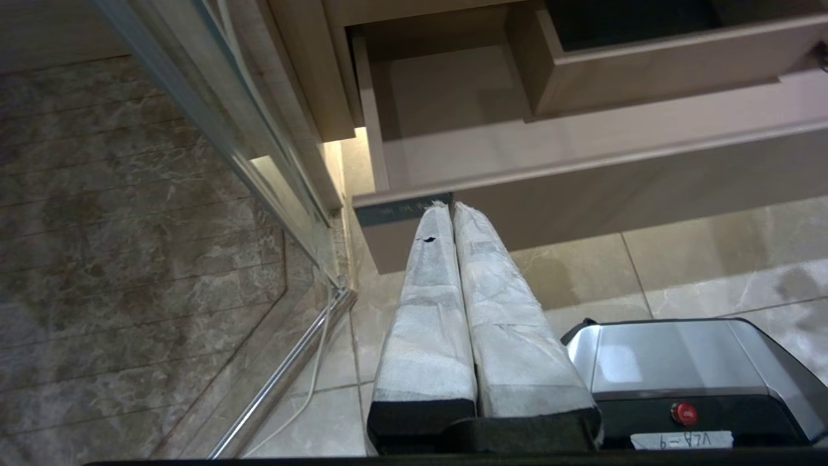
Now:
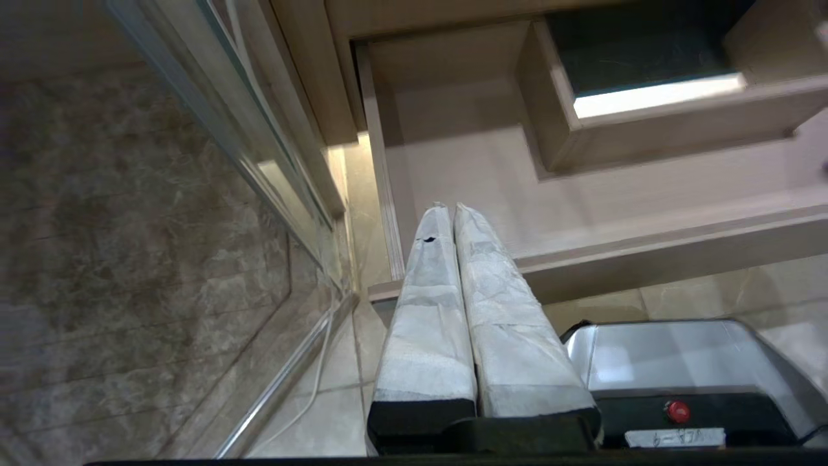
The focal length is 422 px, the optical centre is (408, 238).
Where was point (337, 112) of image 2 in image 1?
[334, 107]
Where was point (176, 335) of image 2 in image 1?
[169, 334]
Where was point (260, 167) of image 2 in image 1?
[253, 162]
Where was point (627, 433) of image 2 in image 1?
[633, 436]
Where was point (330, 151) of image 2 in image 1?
[326, 147]
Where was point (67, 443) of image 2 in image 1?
[57, 444]
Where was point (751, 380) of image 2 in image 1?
[761, 382]
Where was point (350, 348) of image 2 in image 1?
[347, 346]
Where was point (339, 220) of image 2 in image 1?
[336, 216]
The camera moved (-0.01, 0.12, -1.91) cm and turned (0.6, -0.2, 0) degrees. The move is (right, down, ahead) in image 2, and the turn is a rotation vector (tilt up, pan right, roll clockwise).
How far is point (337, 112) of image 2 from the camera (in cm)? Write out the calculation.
Same point in image 1: (334, 107)
Lens distortion: small
Without the rotation = (334, 107) rotated by (-0.6, 0.2, 0) degrees = (336, 112)
Parallax in x = 336 - 337 = -1 px, too small to triangulate
Estimated depth ≈ 66.0 cm
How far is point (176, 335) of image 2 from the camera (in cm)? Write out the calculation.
Same point in image 1: (169, 334)
Lens distortion: small
Without the rotation = (169, 334) rotated by (-0.6, 0.2, 0) degrees = (170, 338)
Parallax in x = 170 - 176 = -6 px, too small to triangulate
Estimated depth ≈ 79.0 cm
